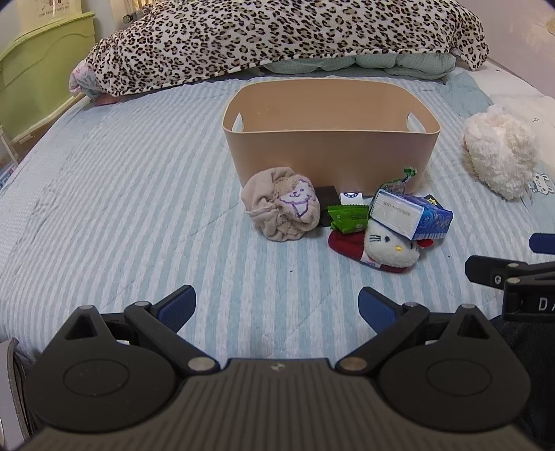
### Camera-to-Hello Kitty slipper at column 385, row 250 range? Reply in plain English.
It's 264mm away.

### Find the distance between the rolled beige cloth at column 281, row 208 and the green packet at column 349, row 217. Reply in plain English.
Approximately 77mm.

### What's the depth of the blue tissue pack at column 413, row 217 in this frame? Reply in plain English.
About 240mm.

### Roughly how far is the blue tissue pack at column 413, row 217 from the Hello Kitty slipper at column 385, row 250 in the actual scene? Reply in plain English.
48mm

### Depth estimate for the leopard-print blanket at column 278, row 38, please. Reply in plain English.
It's 616mm away.

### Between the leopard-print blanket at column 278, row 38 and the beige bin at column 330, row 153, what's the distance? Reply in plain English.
Roughly 564mm in a straight line.

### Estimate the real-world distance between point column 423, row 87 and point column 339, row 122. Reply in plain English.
Around 439mm, point to point.

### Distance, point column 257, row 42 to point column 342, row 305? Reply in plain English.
They're about 736mm apart.

